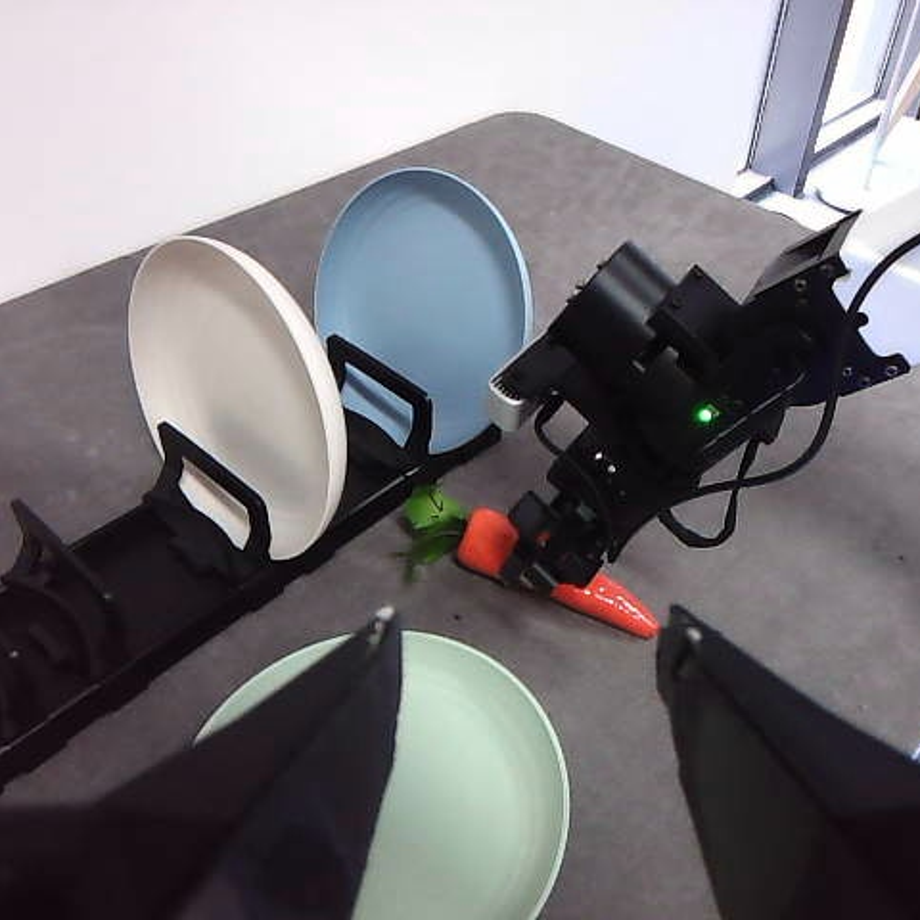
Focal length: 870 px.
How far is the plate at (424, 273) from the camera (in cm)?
67.4
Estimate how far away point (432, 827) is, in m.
0.459
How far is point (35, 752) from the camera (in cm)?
47.0
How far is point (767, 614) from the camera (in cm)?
57.8
